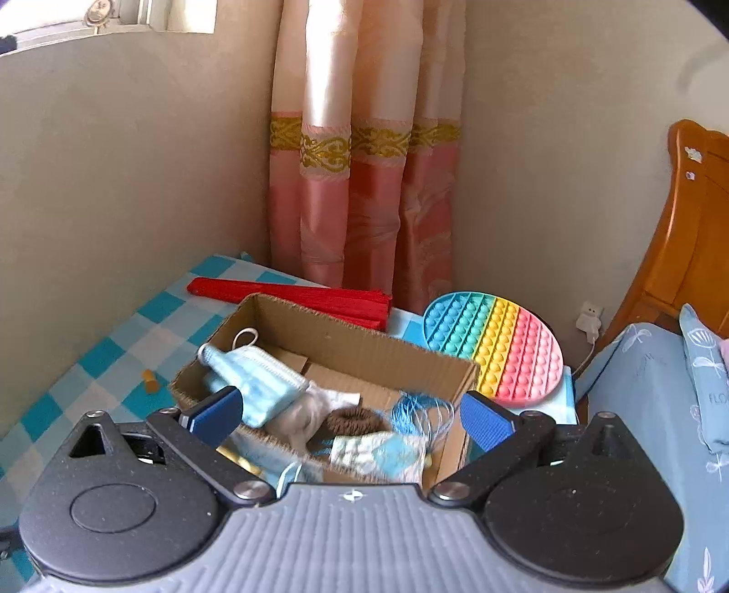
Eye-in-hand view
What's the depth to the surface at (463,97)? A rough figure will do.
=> 77 centimeters
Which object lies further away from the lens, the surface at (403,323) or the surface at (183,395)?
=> the surface at (403,323)
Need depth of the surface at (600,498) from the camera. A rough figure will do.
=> 5 centimeters
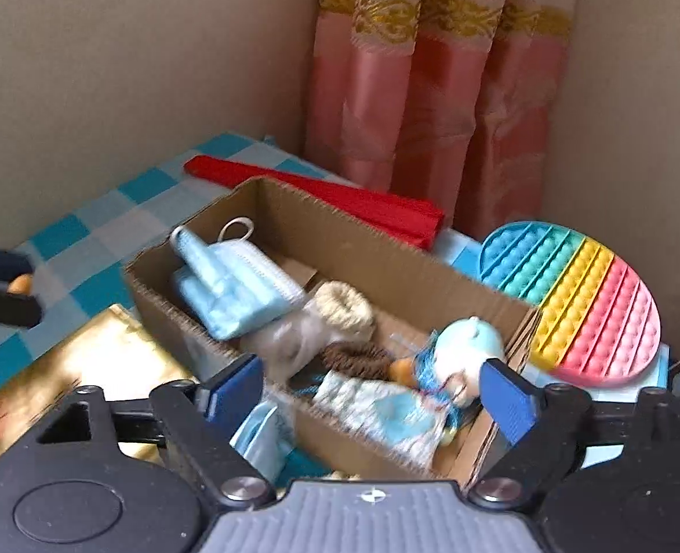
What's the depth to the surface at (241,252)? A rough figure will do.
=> 26 centimeters
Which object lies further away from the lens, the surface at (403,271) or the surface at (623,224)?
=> the surface at (623,224)
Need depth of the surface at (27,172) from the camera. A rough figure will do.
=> 31 centimeters
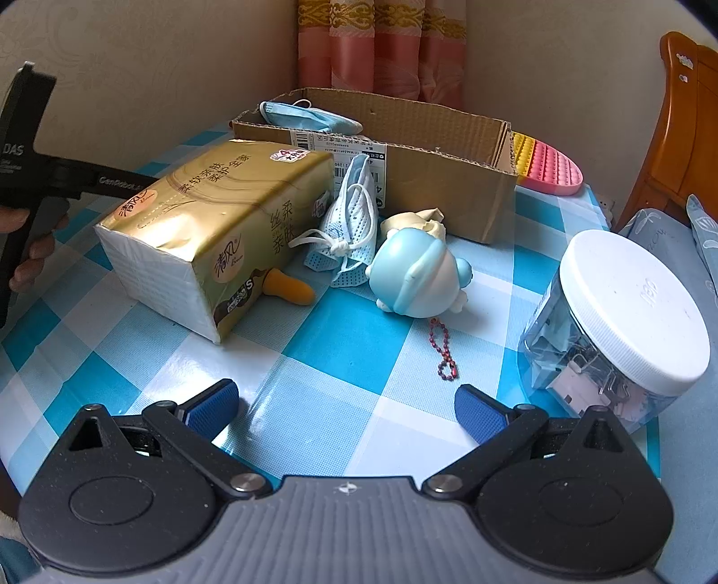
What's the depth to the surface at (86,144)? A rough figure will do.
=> 25 centimeters
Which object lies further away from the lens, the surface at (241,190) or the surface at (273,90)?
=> the surface at (273,90)
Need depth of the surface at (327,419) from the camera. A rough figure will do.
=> 14 centimeters
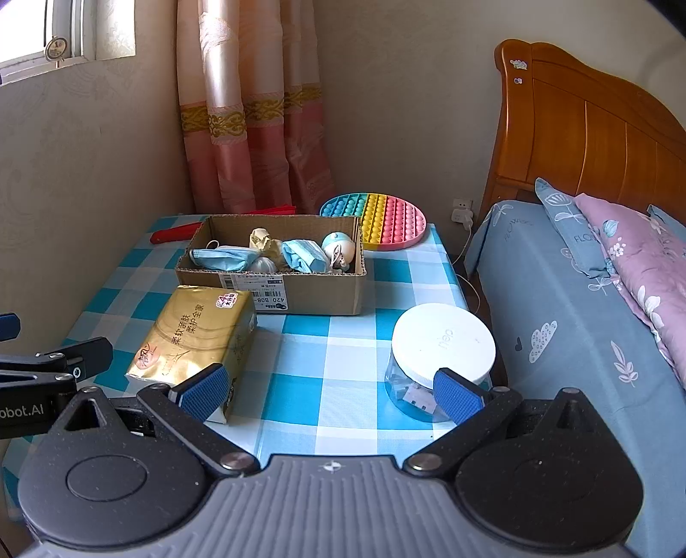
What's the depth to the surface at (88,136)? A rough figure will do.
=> 33 centimeters
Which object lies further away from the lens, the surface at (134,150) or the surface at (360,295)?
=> the surface at (134,150)
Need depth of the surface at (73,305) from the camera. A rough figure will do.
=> 35 centimeters
